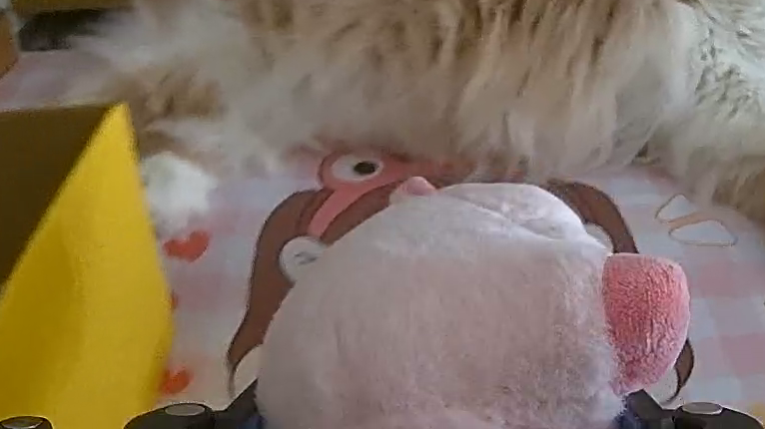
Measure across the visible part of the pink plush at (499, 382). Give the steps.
Actual size ≈ 6.2 cm
Edges: (256, 371), (641, 389)
Apparent size = √((641 − 256)² + (389 − 371)²) = 385 px
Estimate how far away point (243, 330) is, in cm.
32.6
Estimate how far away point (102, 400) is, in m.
0.232
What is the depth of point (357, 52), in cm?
39.2
